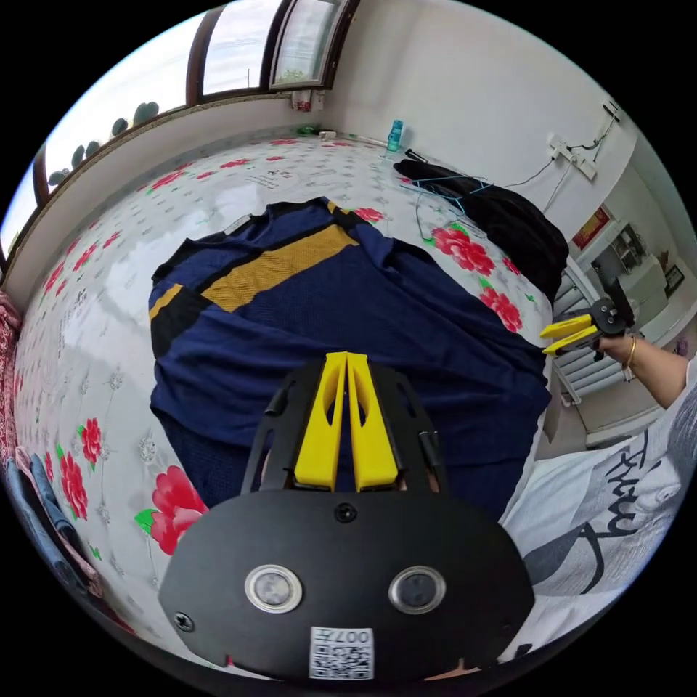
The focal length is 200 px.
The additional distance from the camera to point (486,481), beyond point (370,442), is 151 millimeters.
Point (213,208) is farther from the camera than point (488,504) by 202 millimeters.
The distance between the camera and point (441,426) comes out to 253 millimeters.
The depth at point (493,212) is 497 millimeters.
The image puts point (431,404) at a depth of 258 millimeters.
